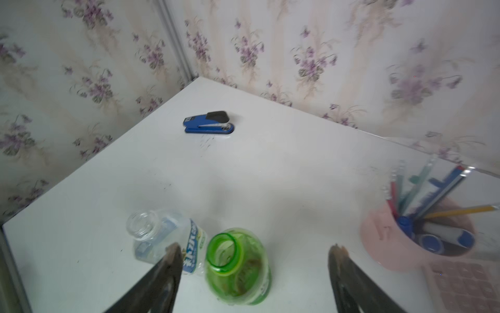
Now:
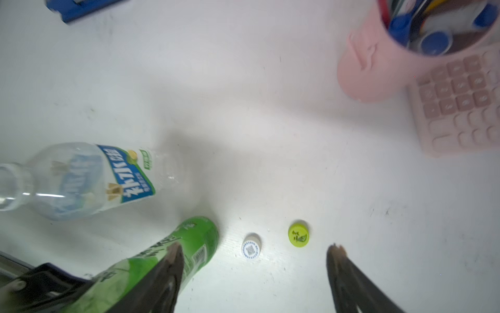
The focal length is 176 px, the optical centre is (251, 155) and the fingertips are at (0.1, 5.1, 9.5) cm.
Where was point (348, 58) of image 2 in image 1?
[369, 226]
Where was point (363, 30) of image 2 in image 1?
[380, 213]
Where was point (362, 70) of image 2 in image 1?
[380, 240]
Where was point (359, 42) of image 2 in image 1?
[377, 220]
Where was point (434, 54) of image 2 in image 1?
[432, 250]
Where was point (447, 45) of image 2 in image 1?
[439, 248]
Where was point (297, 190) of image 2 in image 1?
out of view
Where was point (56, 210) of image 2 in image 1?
[145, 245]
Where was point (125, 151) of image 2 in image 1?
[197, 229]
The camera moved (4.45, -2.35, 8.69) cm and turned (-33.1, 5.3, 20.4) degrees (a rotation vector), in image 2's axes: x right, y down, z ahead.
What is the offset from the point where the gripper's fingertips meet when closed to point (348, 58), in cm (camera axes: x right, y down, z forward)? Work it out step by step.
Match in image 1: (369, 226)
Lens distortion: small, but non-square pixels can throw off triangulation
Depth ≈ 23.1 cm
Right of the camera ≈ 12.8 cm
Down from the camera ≈ -11.9 cm
From the fingertips = (right, down, depth) - fingertips = (12.8, -11.9, 23.1) - (0.1, 5.1, 9.5) = (12.7, -17.0, 13.6) cm
Between the fingers? no
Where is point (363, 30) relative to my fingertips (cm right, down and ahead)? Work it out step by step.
Match in image 1: (380, 213)
Lens distortion: small, but non-square pixels can throw off triangulation
Depth ≈ 19.0 cm
Right of the camera ≈ 12.2 cm
Down from the camera ≈ -12.7 cm
From the fingertips = (right, down, depth) - fingertips = (12.2, -12.7, 19.0) - (0.1, 5.1, 9.5) = (12.1, -17.8, 9.5) cm
Between the fingers? no
